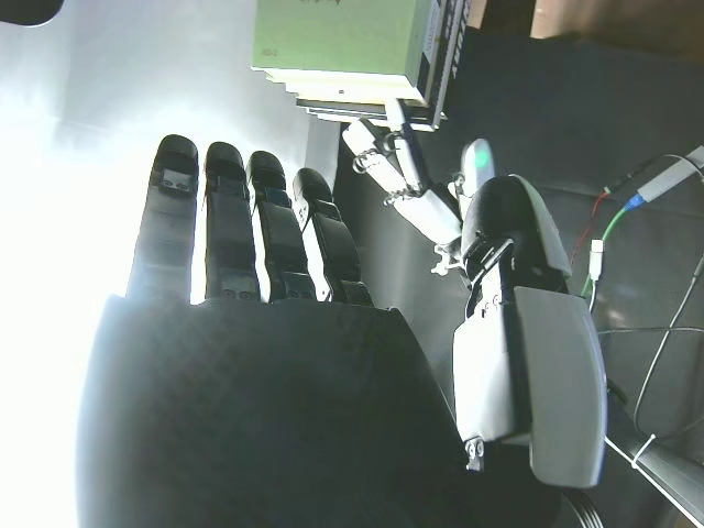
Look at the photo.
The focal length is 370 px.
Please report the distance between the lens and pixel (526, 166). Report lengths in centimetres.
Approx. 71.5 centimeters.
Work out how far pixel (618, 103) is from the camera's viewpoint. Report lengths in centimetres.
Approx. 70.9 centimeters.
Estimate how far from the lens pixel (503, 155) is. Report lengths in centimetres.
Approx. 71.8 centimeters.
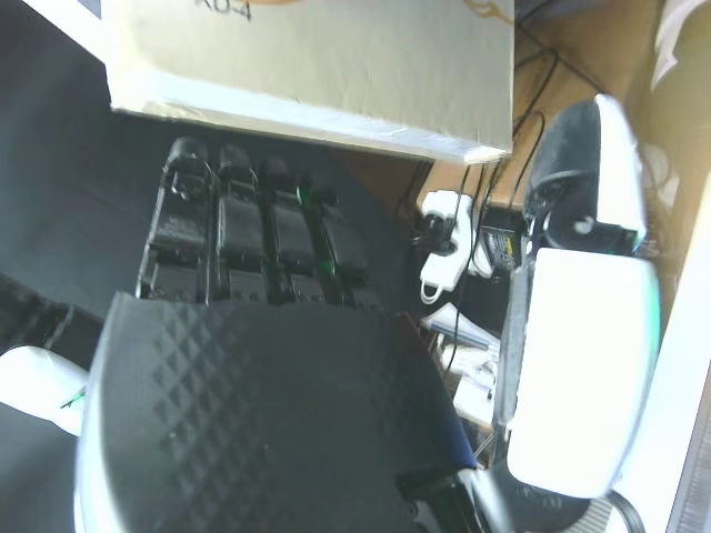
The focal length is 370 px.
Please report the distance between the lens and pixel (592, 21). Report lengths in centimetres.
Approx. 63.8 centimeters.
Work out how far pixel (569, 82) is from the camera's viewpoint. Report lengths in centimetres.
Approx. 60.6 centimeters.
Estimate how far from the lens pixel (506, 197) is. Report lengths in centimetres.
Approx. 60.6 centimeters.
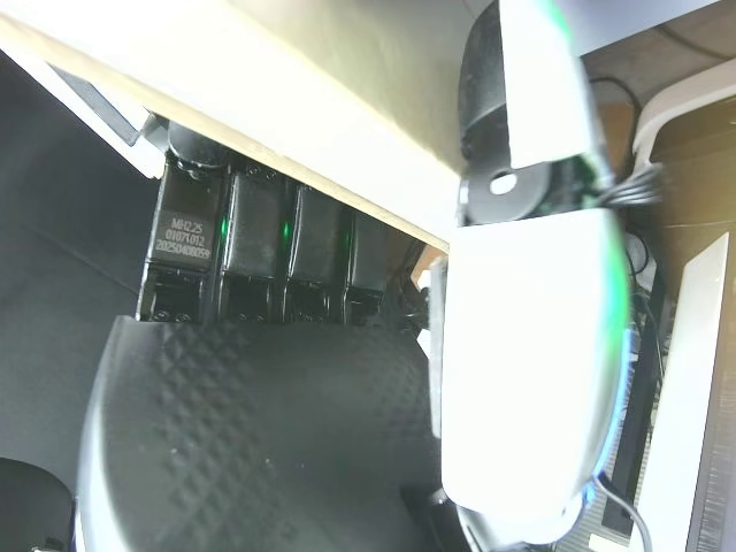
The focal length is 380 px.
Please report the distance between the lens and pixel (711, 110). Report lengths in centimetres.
Approx. 57.8 centimeters.
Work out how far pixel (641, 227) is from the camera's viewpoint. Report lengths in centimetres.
Approx. 73.1 centimeters.
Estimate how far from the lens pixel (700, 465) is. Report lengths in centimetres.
Approx. 48.9 centimeters.
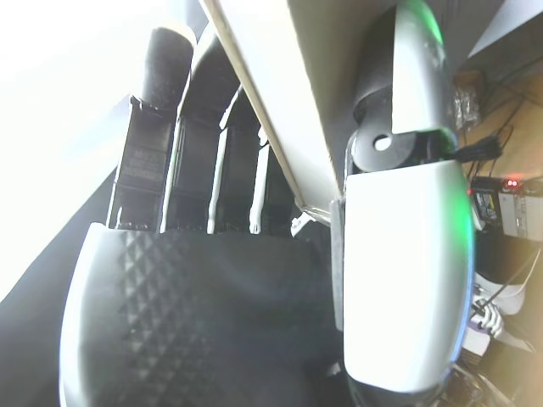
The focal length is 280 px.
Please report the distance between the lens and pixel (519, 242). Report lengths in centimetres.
Approx. 81.0 centimeters.
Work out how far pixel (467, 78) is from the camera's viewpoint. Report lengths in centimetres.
Approx. 95.5 centimeters.
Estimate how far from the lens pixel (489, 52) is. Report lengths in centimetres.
Approx. 91.2 centimeters.
